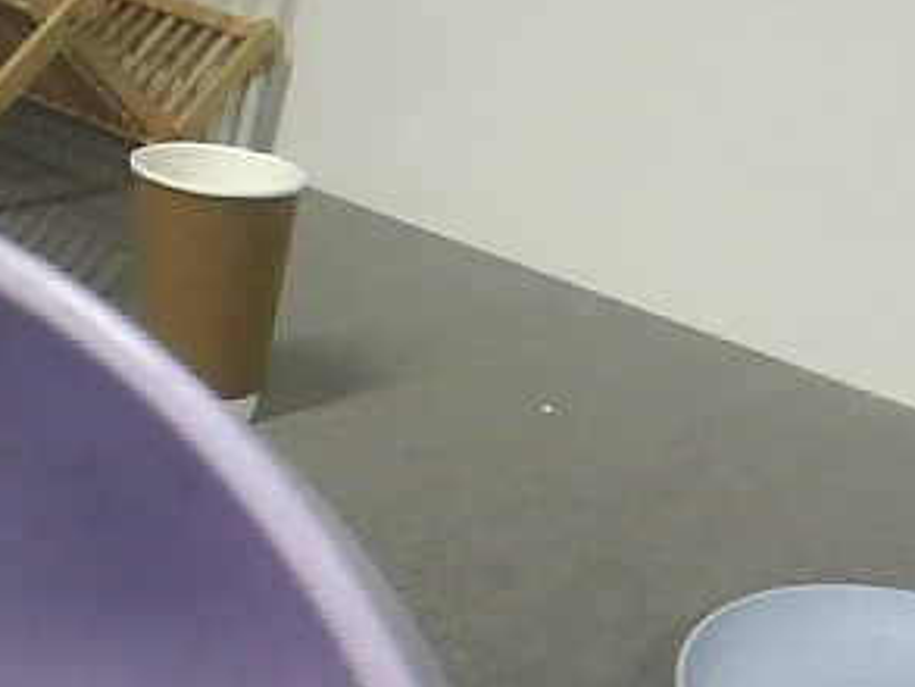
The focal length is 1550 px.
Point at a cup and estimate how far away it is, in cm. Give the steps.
Pixel: (213, 204)
Edge pixels: (139, 262), (279, 291)
Size in the image = sqrt((279 - 139)**2 + (291 - 262)**2) = 143 px
Actual size ~ 7.1 cm
Distance from the camera = focal length * actual size / size in the image = 1550 * 7.1 / 143 = 77.0 cm
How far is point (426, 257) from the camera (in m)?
1.137
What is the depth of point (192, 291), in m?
0.766
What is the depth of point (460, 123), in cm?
117.2
